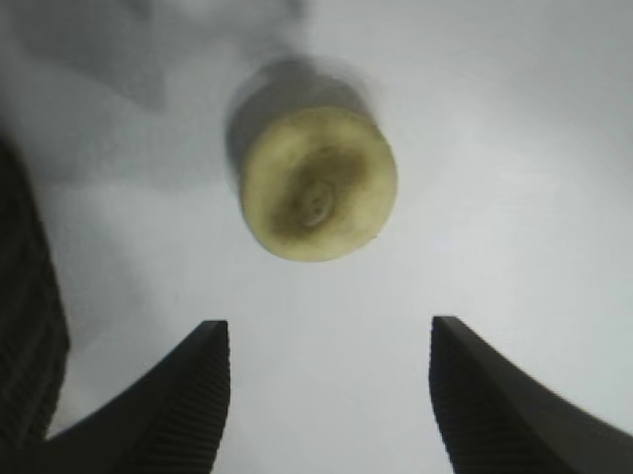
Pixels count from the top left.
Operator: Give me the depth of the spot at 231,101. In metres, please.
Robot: Close to 0.195 m.
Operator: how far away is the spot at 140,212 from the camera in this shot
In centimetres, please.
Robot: 21.0 cm.
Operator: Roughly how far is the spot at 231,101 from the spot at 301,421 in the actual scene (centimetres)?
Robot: roughly 15.7 cm
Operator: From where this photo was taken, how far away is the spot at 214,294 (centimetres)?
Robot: The spot at 214,294 sits about 22.4 cm away.
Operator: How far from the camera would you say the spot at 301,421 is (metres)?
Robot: I'd say 0.252 m.
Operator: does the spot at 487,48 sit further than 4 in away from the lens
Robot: yes
